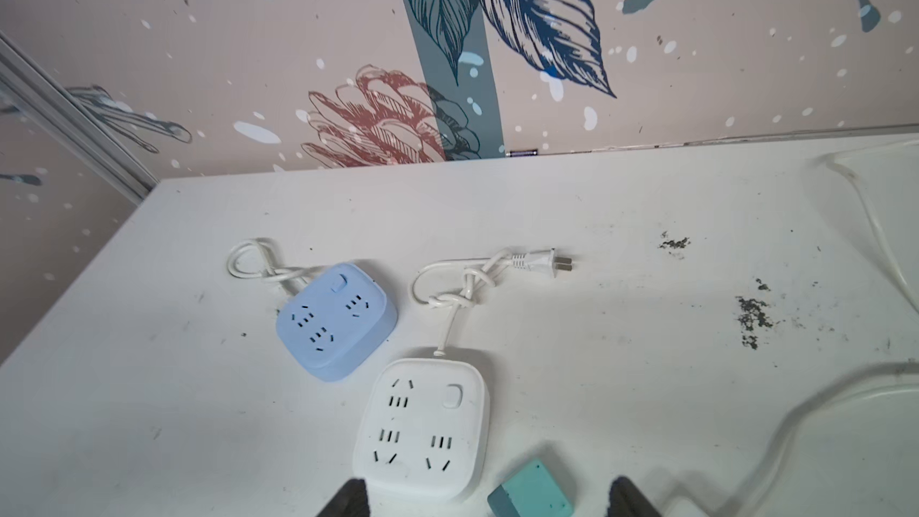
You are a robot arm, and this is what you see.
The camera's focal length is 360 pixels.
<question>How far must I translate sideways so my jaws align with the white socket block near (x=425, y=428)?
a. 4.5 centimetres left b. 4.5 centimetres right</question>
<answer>a</answer>
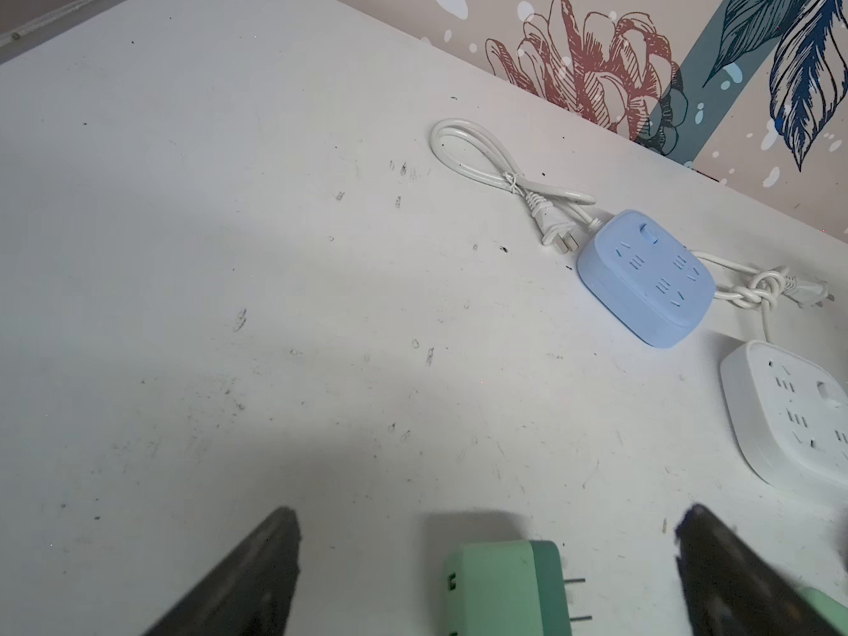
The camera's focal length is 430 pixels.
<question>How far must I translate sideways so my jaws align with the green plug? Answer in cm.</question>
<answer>0.8 centimetres right</answer>
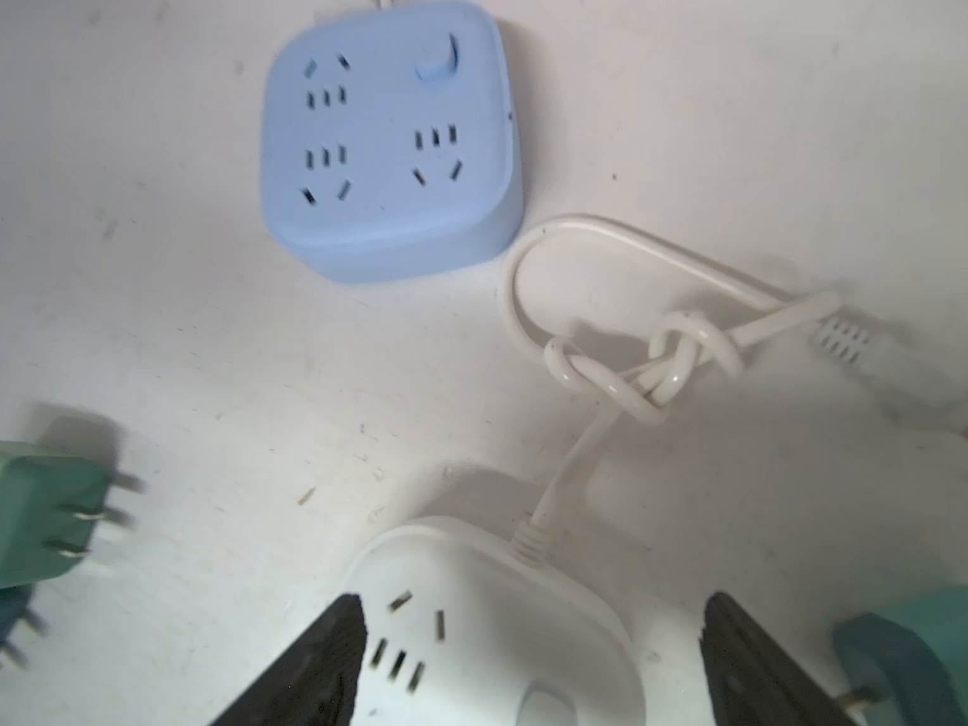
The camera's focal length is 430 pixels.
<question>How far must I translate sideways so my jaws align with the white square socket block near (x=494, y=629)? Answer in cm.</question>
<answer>1.0 centimetres left</answer>
